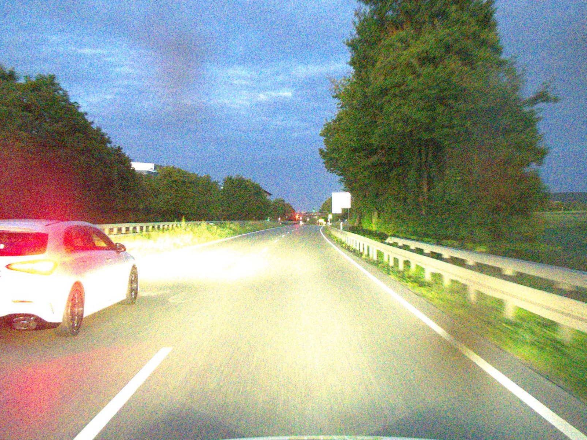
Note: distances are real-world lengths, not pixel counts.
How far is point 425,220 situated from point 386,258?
259 centimetres

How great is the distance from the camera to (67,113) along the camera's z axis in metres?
48.1

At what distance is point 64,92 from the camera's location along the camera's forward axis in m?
49.2

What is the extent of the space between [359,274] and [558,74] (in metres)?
8.35

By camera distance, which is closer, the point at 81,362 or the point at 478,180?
the point at 81,362

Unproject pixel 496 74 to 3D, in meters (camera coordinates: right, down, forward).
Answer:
(6.08, -4.16, 17.59)

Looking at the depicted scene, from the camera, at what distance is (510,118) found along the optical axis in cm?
1724

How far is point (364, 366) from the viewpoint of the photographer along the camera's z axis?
20.1 feet

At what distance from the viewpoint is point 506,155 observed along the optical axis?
1687 centimetres

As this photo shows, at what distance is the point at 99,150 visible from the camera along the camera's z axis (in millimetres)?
55697

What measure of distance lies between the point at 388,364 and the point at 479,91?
1306 centimetres

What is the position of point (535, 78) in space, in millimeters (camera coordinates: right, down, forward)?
(6839, -3823, 16600)

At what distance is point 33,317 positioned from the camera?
614 centimetres

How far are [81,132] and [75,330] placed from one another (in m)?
44.1

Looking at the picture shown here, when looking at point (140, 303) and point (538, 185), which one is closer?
point (140, 303)

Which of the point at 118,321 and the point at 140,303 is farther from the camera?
the point at 140,303

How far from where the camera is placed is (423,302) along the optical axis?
10.8 metres

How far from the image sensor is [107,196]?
57957 mm

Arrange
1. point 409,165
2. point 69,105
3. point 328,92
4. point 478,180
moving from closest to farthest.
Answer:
point 478,180 < point 409,165 < point 328,92 < point 69,105

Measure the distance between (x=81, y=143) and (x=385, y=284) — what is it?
39155mm

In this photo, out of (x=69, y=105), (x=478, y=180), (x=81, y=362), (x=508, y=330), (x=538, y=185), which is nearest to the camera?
(x=81, y=362)

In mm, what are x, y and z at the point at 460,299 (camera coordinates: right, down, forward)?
(3189, 1441, 11274)

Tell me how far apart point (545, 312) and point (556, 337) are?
1.47 feet
